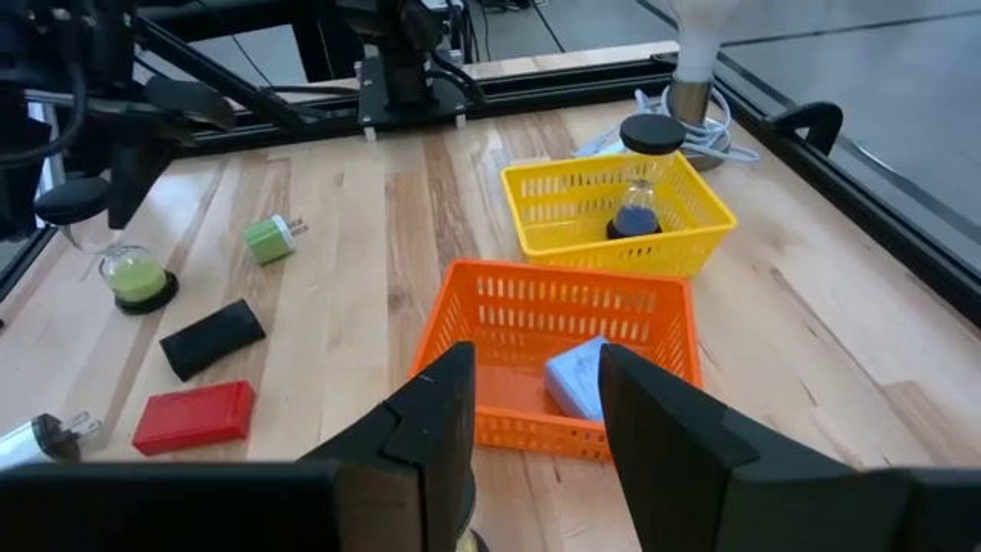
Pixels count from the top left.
grip width for the green charger seen at column 267, row 235:
0.035 metres
range the green charger seen at column 267, row 235 to the yellow basket seen at column 563, row 192:
0.254 metres
